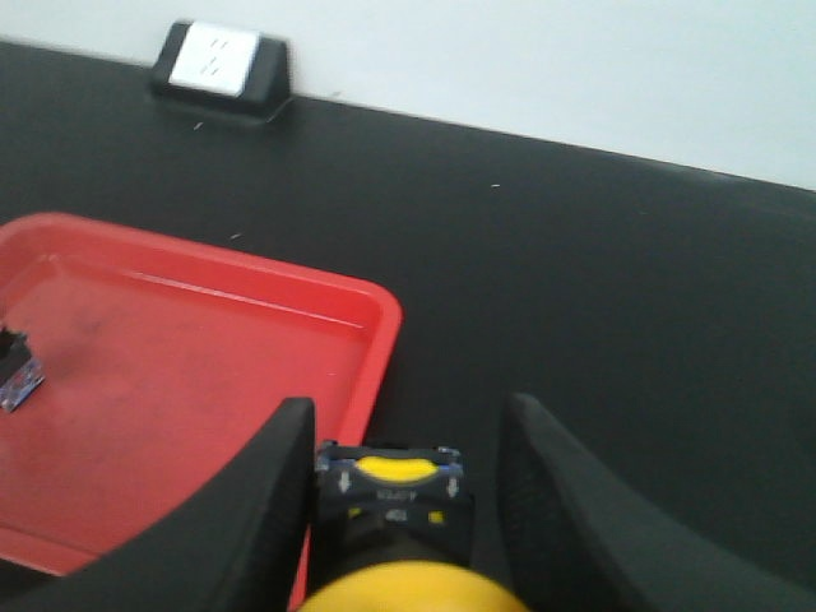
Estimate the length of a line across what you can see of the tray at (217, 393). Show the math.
Actual span ≈ 23.3 cm
Endpoints: (33, 393), (375, 393)
Apparent span = 375 − 33 = 342 px
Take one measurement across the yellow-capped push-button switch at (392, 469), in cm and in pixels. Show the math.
Actual span ≈ 1.4 cm
Endpoints: (357, 468), (435, 471)
Apparent span = √((435 − 357)² + (471 − 468)²) = 78 px
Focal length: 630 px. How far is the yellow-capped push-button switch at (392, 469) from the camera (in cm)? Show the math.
Depth = focal length × actual span / apparent span = 630 × 1.4 / 78 = 11.3 cm
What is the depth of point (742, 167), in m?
0.762
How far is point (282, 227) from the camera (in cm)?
60.1
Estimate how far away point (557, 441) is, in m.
0.098
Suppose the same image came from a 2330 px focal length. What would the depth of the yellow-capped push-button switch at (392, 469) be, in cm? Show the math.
Depth = focal length × actual span / apparent span = 2330 × 1.4 / 78 = 41.8 cm
